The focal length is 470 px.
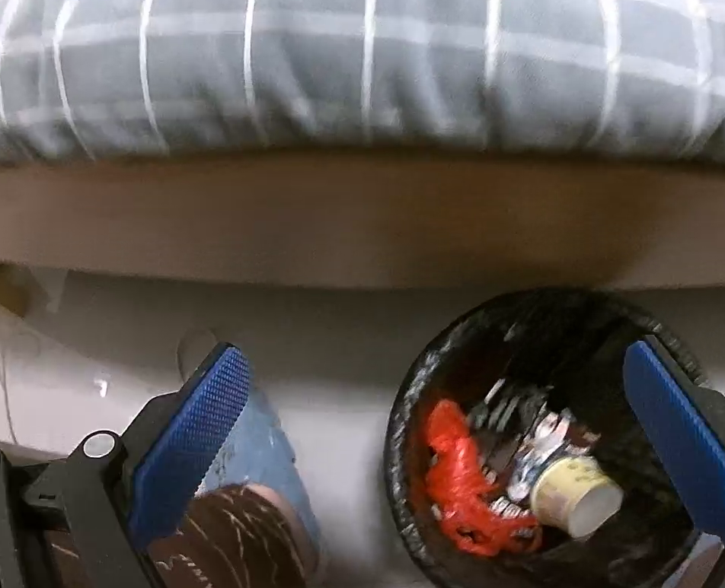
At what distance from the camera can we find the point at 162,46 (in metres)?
0.16

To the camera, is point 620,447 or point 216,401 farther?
point 620,447

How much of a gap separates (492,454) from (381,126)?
1.264ft

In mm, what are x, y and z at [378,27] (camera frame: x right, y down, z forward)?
(4, -97, 152)

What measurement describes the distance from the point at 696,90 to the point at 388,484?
1.002ft

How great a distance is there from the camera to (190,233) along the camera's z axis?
0.31m

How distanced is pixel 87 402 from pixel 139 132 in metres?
0.59

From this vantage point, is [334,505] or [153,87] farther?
[334,505]

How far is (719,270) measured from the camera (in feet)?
1.05

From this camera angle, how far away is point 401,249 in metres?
0.31

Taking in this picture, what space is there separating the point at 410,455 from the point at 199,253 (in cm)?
22.2

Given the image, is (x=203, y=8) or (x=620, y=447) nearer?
(x=203, y=8)

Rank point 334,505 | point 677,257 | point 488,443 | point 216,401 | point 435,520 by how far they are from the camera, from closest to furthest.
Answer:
point 216,401 → point 677,257 → point 435,520 → point 488,443 → point 334,505

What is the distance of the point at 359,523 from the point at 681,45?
1.890ft

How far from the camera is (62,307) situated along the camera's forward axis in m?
0.68

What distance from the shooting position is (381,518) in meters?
0.54

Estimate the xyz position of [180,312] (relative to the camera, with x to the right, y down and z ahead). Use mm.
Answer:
(-267, 33, 651)

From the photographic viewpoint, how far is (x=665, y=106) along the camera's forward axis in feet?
0.49

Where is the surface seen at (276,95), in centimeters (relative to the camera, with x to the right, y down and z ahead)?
(-3.6, -7.7, 17.2)

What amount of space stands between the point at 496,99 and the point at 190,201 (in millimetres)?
190

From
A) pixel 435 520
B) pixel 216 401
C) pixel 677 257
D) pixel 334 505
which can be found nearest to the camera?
pixel 216 401

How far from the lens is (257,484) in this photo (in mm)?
504

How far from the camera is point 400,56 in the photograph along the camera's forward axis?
156mm
